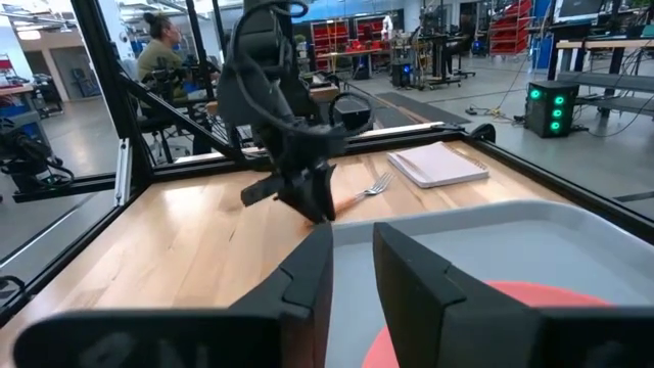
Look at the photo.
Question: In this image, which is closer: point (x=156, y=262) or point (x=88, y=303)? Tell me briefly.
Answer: Point (x=88, y=303) sits closer.

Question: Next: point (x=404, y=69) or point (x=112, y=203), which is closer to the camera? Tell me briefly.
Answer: The nearer one is point (x=112, y=203).

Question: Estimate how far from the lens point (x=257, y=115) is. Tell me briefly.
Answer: Around 14.5 inches.

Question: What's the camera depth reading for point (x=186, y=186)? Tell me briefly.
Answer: I'd say 27.4 inches.

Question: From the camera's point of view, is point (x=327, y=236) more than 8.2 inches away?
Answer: no

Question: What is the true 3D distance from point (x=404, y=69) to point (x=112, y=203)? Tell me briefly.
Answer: roughly 203.0 inches

